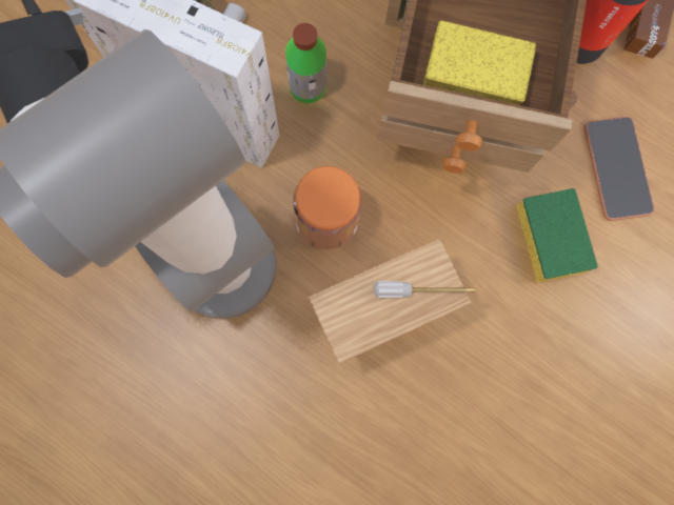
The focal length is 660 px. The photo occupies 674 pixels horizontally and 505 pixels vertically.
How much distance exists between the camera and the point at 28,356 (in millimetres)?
853

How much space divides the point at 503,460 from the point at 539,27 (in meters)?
0.534

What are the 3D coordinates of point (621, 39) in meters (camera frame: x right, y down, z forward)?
(0.418, -0.313, 0.960)

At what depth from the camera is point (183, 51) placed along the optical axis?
0.642 metres

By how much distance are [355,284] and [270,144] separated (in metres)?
0.255

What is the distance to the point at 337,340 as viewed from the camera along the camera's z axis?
0.742 metres

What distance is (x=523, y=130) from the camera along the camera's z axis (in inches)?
27.33

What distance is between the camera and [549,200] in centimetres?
87.2

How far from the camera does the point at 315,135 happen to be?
92.1 centimetres

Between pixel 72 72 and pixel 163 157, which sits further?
pixel 72 72

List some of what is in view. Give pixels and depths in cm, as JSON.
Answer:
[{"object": "screwdriver", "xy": [408, 289], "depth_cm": 73.7}, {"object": "jar", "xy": [326, 207], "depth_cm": 78.0}, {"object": "box", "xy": [204, 54], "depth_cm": 64.2}, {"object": "sponge", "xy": [479, 63], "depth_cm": 71.3}]

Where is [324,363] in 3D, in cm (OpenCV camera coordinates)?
(-1.6, 14.6, 85.9)

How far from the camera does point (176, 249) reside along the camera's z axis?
0.554 meters

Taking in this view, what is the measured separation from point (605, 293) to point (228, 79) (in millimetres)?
573

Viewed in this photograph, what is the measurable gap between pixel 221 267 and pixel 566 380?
1.578 feet

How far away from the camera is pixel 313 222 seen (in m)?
0.776

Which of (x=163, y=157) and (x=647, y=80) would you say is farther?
(x=647, y=80)

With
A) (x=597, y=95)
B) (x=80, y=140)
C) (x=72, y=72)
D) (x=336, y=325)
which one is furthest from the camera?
(x=597, y=95)
